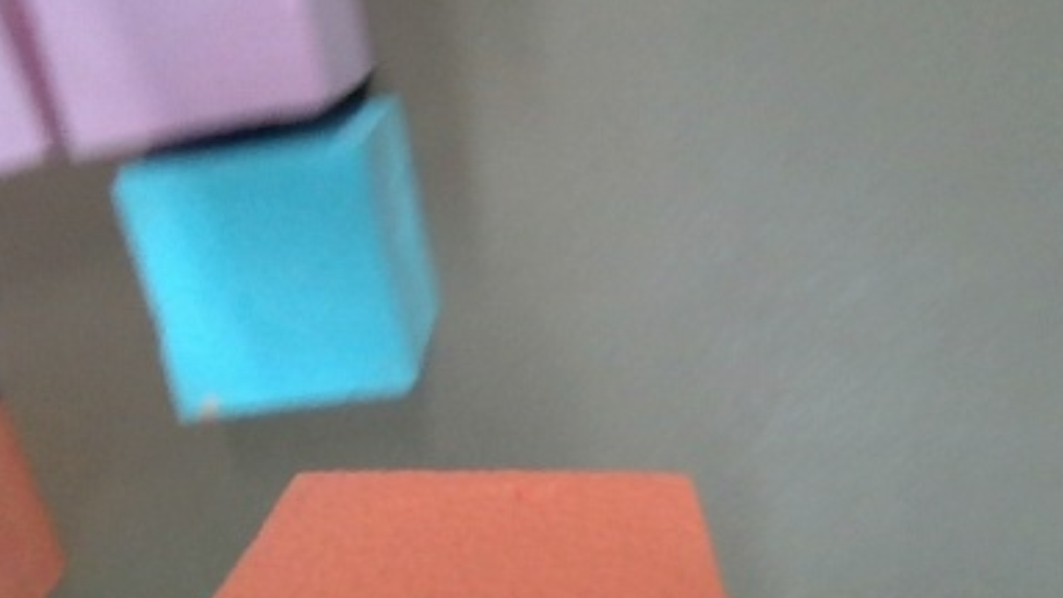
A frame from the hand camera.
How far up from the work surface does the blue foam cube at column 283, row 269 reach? I'd say 58 mm.
